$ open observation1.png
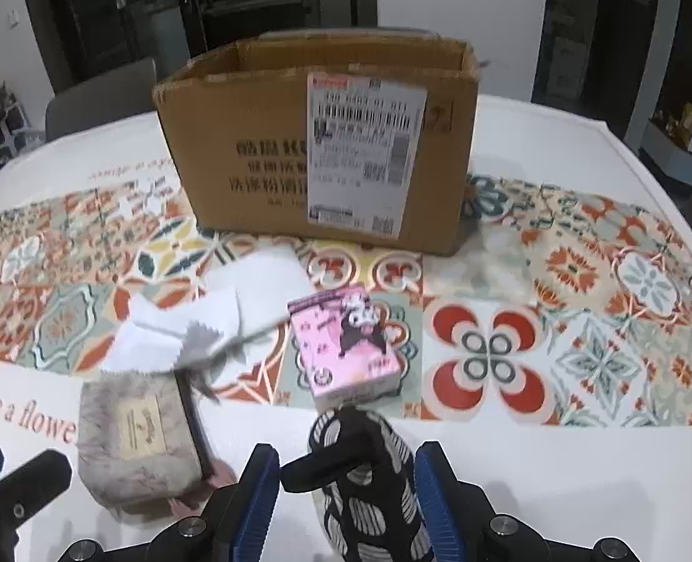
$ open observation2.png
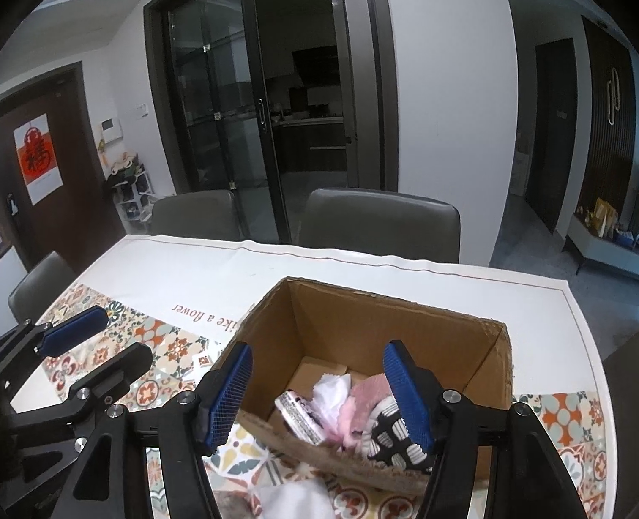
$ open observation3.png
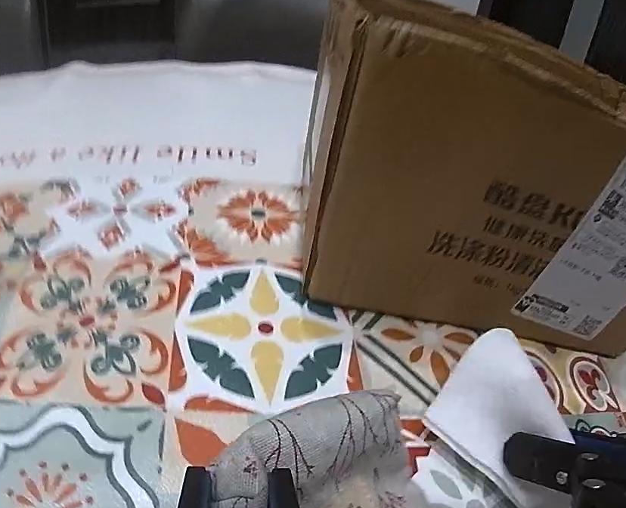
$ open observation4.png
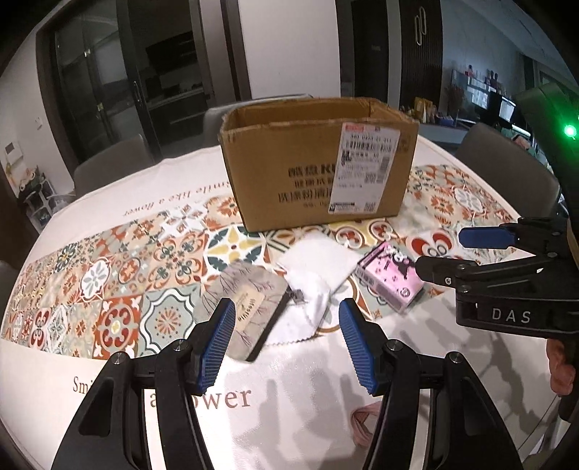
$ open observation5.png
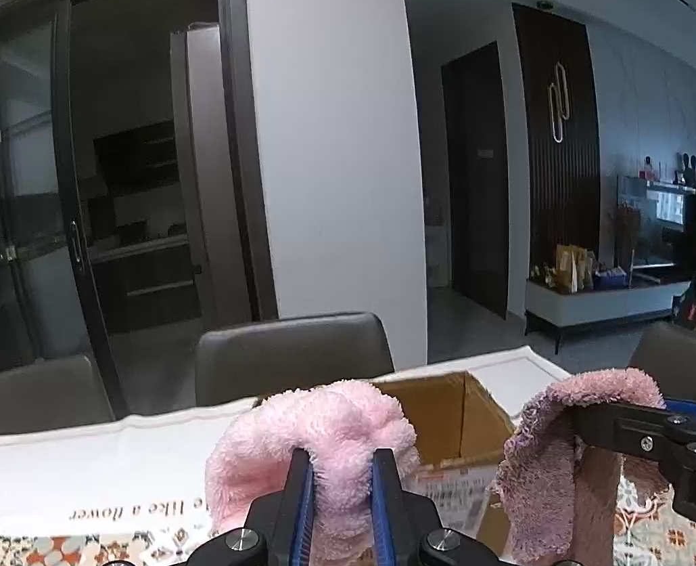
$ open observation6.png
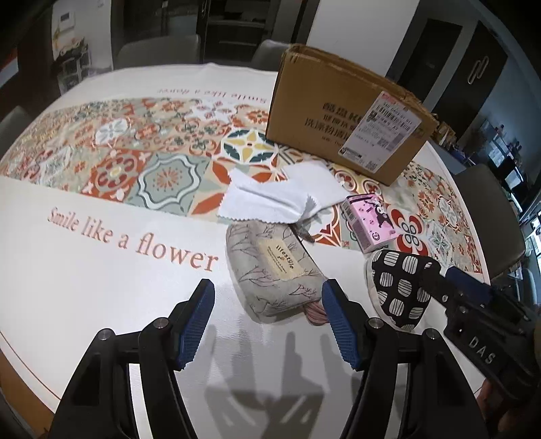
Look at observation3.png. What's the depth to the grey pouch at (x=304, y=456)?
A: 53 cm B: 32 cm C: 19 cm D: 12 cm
D
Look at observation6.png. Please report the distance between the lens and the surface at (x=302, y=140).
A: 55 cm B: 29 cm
B
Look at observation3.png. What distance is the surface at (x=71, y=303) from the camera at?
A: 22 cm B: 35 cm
A
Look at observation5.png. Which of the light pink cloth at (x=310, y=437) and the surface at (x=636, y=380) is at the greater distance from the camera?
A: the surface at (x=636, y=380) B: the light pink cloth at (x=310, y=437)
A
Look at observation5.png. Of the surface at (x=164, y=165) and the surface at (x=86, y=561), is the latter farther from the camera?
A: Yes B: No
B
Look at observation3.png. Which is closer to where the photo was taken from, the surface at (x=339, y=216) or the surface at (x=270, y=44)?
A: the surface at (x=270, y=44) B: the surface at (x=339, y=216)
B
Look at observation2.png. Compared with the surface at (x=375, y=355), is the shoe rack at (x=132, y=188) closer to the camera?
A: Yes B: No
B
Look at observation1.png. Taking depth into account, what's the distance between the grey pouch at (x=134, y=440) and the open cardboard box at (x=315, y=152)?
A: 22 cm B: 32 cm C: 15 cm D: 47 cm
A
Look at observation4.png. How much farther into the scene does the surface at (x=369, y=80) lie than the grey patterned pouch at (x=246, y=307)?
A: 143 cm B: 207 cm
B
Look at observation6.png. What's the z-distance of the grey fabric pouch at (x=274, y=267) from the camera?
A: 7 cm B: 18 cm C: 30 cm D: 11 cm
B
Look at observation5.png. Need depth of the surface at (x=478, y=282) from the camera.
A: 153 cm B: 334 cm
B
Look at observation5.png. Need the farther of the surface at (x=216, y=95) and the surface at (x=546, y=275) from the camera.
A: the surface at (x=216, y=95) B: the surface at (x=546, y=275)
B
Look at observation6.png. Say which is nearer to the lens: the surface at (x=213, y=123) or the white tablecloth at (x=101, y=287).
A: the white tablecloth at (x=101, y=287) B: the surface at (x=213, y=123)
A
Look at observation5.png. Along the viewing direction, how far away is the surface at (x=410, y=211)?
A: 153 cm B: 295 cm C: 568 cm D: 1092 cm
A
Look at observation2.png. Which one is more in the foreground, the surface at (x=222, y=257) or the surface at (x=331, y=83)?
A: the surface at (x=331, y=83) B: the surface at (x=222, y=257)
B
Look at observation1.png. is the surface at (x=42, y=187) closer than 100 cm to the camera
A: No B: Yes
B
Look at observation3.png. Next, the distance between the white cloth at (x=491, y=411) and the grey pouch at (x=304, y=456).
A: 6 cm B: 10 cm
B
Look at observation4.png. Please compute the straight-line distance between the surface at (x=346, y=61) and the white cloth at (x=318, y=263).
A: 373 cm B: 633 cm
A
